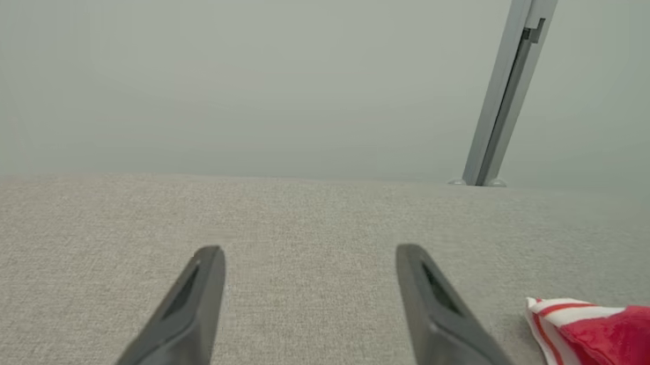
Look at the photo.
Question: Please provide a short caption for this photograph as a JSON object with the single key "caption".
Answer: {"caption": "A gripper above a speckled surface, with a red and white striped item at the lower right and a metal post behind"}

Question: the depth at the point at <359, 363>? Spell it out.
Answer: twenty-two centimetres

Question: i need the depth for the vertical post seen at <519, 40>
Spell it out.
Answer: sixty-eight centimetres

Question: So how far is the point at <572, 71> from the vertical post seen at <519, 40>? Spell it out.
Answer: eleven centimetres

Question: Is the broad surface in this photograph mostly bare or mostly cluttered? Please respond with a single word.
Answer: Bare

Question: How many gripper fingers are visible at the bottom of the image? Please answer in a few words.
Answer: Two gripper fingers

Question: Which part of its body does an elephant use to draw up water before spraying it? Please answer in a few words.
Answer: Its trunk

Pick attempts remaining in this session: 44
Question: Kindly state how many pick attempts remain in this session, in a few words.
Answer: 44 pick attempts

Question: Find the depth of the point at <446, 42>. Spell it out.
Answer: sixty-six centimetres

